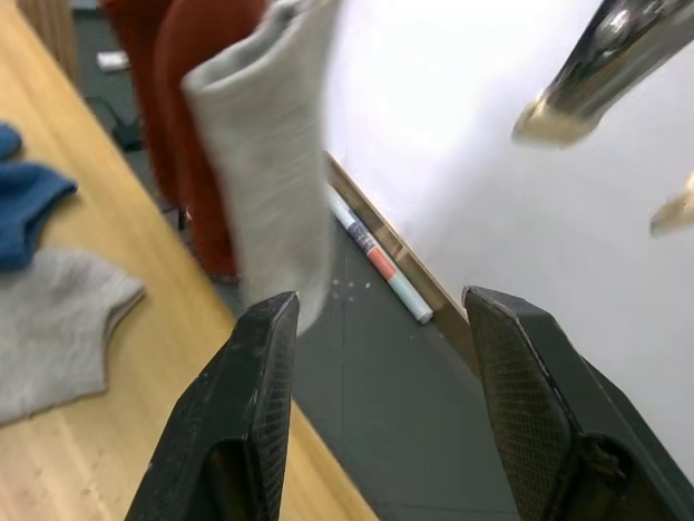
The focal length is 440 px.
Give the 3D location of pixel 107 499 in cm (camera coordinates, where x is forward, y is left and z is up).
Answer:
(22.0, 12.1, -12.1)

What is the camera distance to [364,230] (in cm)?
131.3

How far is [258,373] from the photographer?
0.068 meters

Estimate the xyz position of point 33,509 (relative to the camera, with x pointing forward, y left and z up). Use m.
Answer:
(0.208, 0.150, -0.119)

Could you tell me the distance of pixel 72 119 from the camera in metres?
0.335

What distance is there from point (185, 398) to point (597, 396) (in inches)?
2.41

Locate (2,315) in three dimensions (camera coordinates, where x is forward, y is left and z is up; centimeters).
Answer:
(23.3, 18.5, -2.9)

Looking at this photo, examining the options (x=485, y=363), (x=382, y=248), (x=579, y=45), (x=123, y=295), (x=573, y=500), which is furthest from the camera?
(x=382, y=248)

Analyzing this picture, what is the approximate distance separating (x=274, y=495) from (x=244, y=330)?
0.027 m

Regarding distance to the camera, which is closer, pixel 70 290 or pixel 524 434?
pixel 524 434

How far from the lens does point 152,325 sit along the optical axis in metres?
0.266

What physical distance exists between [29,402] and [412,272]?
111.3 cm

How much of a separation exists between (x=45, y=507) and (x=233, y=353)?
0.699 ft

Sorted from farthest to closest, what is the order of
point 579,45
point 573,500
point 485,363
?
point 579,45 → point 485,363 → point 573,500

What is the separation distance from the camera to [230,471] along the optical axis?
60 mm

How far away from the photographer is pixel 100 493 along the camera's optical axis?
0.722 ft

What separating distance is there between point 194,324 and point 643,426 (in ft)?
0.836

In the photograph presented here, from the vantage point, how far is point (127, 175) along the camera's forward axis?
0.319 metres

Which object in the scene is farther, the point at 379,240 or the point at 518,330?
the point at 379,240

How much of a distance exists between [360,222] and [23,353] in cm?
113.0

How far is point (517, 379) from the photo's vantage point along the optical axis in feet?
0.243

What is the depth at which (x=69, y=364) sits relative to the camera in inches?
9.27

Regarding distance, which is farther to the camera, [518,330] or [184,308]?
[184,308]
